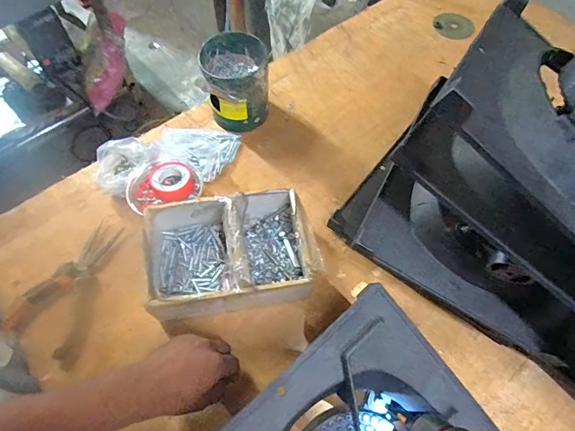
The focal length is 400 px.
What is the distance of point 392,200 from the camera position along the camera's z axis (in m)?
0.536

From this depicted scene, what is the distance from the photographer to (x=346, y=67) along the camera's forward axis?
80.8cm

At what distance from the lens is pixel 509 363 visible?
0.549m

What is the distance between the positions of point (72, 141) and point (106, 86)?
0.333 m

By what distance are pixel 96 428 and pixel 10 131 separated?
4.867ft

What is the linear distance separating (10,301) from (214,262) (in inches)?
11.36

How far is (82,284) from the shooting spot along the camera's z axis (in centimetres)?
57.4

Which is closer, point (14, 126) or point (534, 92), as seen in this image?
point (534, 92)

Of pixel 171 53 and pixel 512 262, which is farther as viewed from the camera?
pixel 171 53

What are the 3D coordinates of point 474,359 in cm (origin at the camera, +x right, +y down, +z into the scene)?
(25.6, 19.7, 54.6)

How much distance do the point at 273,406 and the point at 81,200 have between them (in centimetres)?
46.1

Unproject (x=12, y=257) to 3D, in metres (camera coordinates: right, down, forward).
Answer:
(-0.408, 0.062, 0.591)

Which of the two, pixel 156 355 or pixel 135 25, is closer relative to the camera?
pixel 156 355

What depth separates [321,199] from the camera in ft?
2.154

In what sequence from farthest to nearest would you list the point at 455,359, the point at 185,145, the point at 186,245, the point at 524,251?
the point at 185,145
the point at 186,245
the point at 455,359
the point at 524,251

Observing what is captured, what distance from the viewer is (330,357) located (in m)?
0.402

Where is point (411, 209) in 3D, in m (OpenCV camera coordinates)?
(0.165, -0.008, 0.533)

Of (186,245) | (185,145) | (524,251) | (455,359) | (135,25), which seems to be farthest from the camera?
(135,25)

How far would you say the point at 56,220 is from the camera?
0.618 meters

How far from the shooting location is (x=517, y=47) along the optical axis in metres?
0.432

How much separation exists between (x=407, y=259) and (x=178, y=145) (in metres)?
0.407

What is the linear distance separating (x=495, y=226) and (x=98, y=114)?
1569mm

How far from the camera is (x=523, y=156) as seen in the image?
35.1 centimetres
